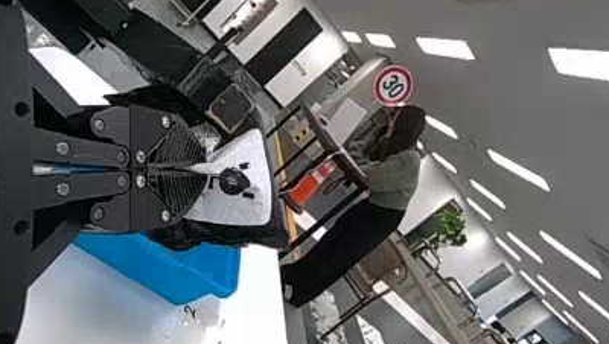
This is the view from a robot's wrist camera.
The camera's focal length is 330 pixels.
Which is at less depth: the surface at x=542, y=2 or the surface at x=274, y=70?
the surface at x=542, y=2
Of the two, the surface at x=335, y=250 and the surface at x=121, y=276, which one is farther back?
the surface at x=335, y=250
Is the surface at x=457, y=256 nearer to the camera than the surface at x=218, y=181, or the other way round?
the surface at x=218, y=181
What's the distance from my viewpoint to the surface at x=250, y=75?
21.9 feet
